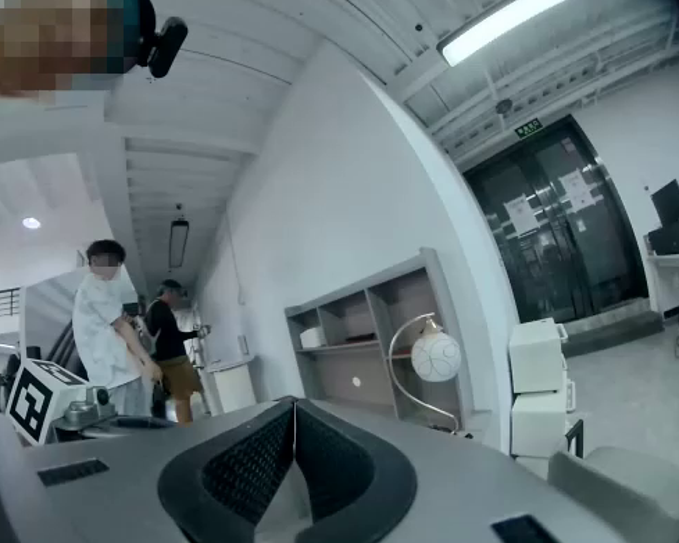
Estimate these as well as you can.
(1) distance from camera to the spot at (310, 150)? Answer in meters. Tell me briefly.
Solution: Looking through the camera, the spot at (310, 150) is about 1.280 m away.
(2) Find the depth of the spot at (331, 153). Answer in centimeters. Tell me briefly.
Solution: The spot at (331, 153) is at a depth of 115.1 cm.
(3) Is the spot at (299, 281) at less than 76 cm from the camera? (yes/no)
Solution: no
